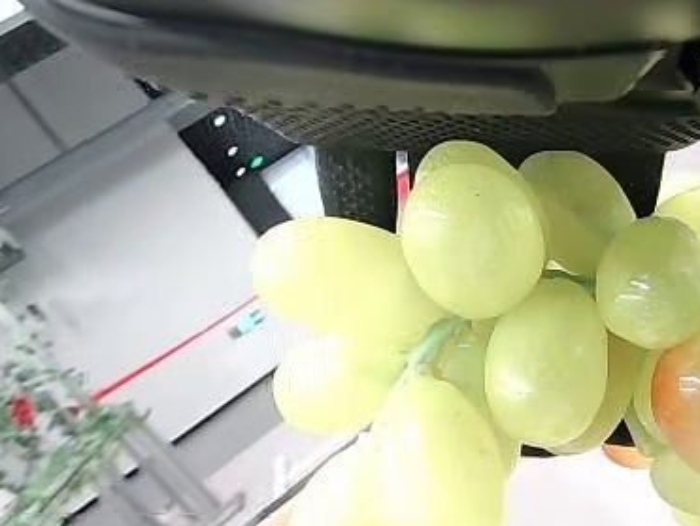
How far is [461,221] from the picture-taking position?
8.2 centimetres

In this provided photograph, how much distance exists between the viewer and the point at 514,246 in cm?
8.2

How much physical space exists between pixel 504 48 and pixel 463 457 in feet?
0.189

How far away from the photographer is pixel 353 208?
4.76 inches

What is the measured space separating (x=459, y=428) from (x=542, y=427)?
0.044 ft

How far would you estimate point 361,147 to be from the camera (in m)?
0.109

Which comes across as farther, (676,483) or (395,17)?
(676,483)

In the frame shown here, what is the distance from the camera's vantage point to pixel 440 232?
0.084 meters

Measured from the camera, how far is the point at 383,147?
10.8cm

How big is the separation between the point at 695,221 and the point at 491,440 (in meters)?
0.051

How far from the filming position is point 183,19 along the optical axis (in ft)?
0.206

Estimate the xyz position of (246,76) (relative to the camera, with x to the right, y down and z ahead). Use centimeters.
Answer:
(-1.0, -1.9, 6.6)

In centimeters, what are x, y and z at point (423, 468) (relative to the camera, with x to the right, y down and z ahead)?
(1.1, 3.1, 8.3)

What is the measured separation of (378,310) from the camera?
0.322 ft

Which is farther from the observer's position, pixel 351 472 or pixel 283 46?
pixel 351 472

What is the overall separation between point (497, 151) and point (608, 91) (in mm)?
36

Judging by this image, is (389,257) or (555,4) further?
(389,257)

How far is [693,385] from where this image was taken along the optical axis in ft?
0.255

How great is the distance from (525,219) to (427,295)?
20mm

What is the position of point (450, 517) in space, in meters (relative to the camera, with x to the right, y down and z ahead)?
(0.014, 0.038, 0.081)
